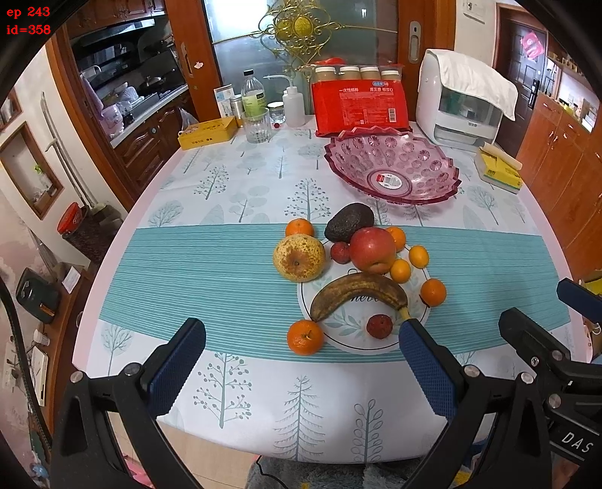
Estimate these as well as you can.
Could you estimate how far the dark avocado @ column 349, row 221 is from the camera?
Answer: The range from the camera to the dark avocado @ column 349, row 221 is 33.3 centimeters.
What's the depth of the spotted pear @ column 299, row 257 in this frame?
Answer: The photo places the spotted pear @ column 299, row 257 at a depth of 29.9 centimeters.
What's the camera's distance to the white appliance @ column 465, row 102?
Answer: The white appliance @ column 465, row 102 lies at roughly 40.2 centimeters from the camera.
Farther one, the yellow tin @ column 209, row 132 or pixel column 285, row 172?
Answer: Between the yellow tin @ column 209, row 132 and pixel column 285, row 172, the object deeper in the scene is the yellow tin @ column 209, row 132.
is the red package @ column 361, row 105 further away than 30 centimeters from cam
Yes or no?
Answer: yes
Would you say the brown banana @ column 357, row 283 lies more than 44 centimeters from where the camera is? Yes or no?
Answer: no
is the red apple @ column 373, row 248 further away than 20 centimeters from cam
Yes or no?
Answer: yes
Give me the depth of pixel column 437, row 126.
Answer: The camera is separated from pixel column 437, row 126 by 49.0 centimeters.
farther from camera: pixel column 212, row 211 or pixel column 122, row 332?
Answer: Between pixel column 212, row 211 and pixel column 122, row 332, the object deeper in the scene is pixel column 212, row 211.
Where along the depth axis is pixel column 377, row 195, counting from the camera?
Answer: Pixel column 377, row 195 lies at roughly 32.9 centimeters from the camera.
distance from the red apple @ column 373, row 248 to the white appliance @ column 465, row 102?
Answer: A string stretched from the red apple @ column 373, row 248 to the white appliance @ column 465, row 102 would measure 55.2 centimeters.
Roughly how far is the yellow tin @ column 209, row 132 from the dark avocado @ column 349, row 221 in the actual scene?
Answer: Measured in 3D, the distance from the yellow tin @ column 209, row 132 to the dark avocado @ column 349, row 221 is 54.5 centimeters.
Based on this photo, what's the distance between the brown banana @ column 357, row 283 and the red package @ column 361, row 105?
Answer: The vector from the brown banana @ column 357, row 283 to the red package @ column 361, row 105 has a length of 49.0 centimeters.
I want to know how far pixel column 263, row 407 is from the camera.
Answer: Pixel column 263, row 407 lies at roughly 23.8 centimeters from the camera.
